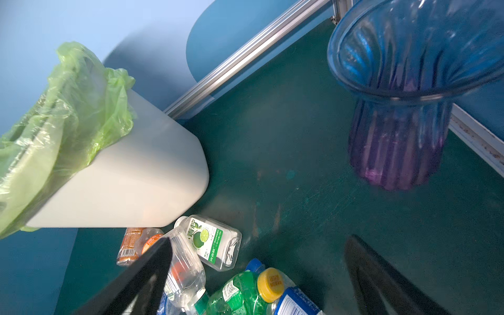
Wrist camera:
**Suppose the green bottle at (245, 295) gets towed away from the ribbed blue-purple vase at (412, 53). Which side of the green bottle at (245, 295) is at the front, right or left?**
left

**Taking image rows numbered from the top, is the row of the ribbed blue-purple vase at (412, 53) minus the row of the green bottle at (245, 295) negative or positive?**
negative

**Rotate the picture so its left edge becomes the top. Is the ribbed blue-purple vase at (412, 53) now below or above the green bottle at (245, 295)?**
below

